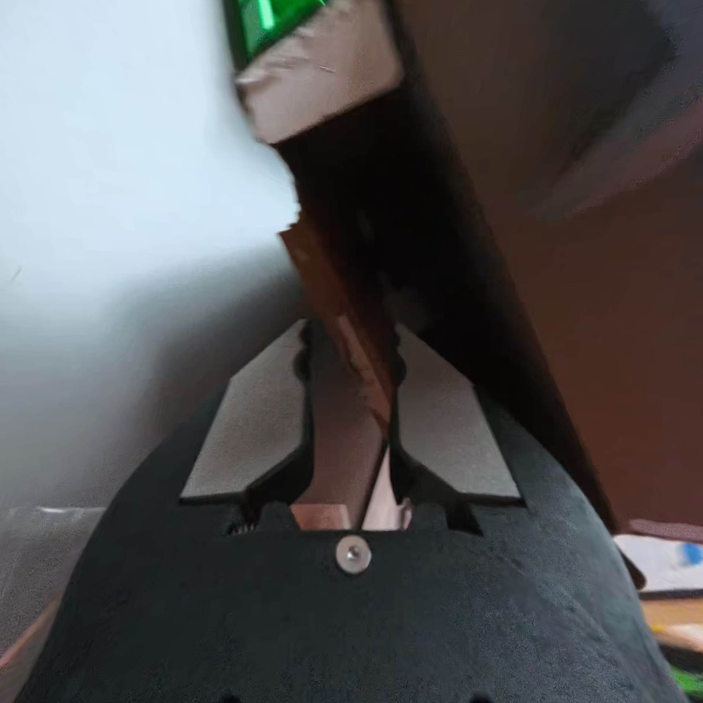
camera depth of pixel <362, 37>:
0.106 m.
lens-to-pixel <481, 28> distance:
0.090 m.
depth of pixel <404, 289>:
0.238 m.
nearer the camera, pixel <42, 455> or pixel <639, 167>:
Pixel <639, 167>.
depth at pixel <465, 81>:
0.098 m.
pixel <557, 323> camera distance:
0.104 m.
